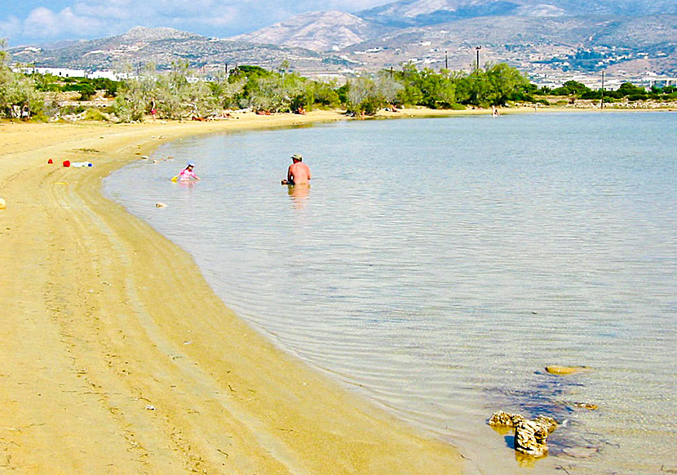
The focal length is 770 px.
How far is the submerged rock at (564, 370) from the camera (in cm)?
673.0
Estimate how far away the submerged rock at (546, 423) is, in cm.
554.3
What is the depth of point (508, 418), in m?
5.580
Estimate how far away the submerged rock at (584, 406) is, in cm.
593.8
